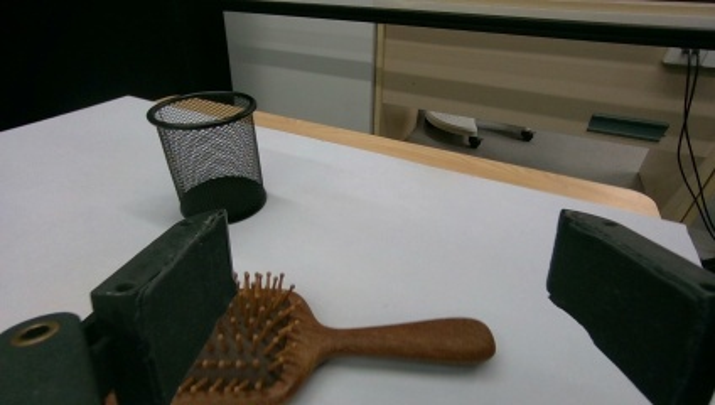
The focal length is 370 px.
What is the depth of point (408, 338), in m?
0.22
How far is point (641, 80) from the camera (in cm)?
111.8
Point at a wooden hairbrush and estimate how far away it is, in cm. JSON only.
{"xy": [268, 343], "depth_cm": 20.8}
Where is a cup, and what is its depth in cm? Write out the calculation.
Position in the image: (215, 152)
Edge pixels: (167, 163), (256, 153)
Span in pixels = sqrt((256 - 167)^2 + (163 - 153)^2) = 90 px
Physical span ≈ 7.4 cm
Depth = focal length * physical span / span in pixels = 370 * 7.4 / 90 = 30.4 cm
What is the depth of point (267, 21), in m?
1.58
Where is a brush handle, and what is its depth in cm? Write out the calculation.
Position in the image: (452, 341)
Edge pixels: (322, 341), (493, 341)
Span in pixels = 493 - 322 = 171 px
Physical span ≈ 10.2 cm
Depth = focal length * physical span / span in pixels = 370 * 10.2 / 171 = 22.1 cm
